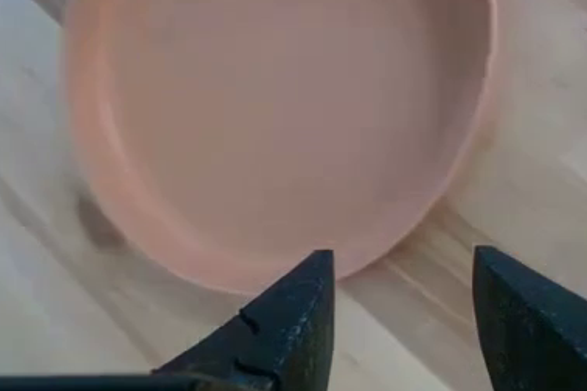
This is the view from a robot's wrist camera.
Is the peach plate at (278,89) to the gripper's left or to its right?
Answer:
It's left for the peach plate at (278,89).
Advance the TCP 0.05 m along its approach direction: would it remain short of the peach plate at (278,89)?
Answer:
Yep
